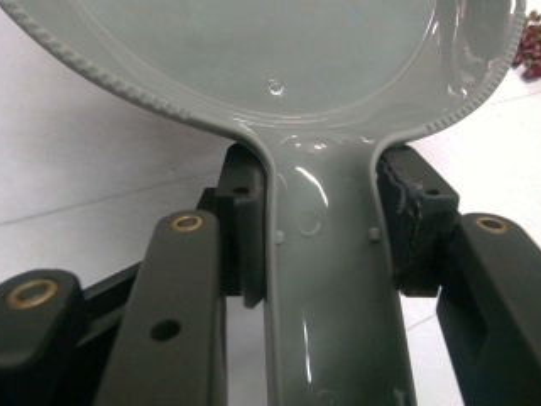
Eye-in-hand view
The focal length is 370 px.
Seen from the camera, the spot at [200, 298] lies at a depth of 58 mm.
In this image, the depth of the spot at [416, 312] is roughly 158 mm.
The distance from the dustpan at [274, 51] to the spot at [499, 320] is 103 mm.
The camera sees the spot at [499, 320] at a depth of 56 mm.
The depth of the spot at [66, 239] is 139 mm.
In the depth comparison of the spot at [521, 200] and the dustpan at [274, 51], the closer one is the dustpan at [274, 51].
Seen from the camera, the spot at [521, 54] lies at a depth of 239 mm.
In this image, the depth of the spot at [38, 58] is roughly 162 mm.
